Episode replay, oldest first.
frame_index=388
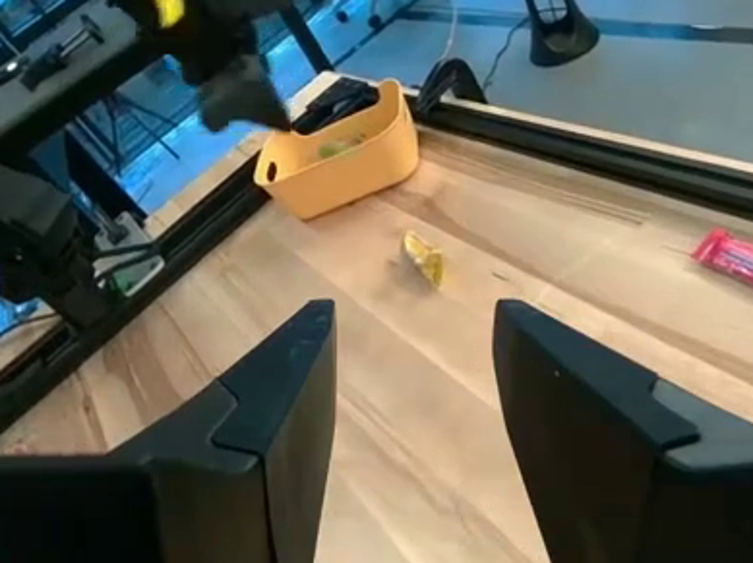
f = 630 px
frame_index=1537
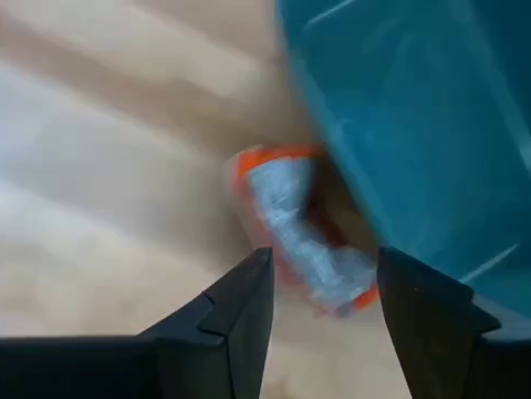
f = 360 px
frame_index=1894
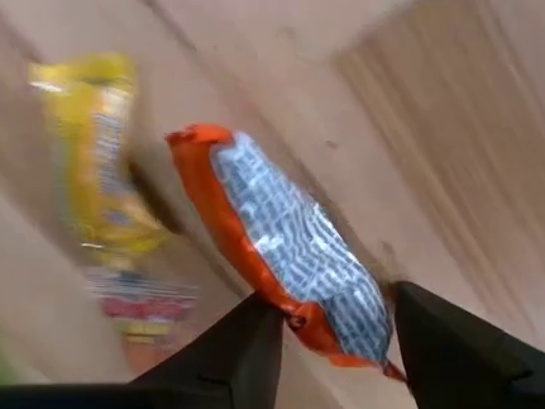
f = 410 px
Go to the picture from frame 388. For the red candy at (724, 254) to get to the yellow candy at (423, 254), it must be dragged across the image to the left.
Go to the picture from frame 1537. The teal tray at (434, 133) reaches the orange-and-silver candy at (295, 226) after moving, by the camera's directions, 63 mm to the left, 40 mm down and 30 mm back.
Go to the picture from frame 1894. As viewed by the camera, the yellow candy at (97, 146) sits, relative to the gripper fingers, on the left.
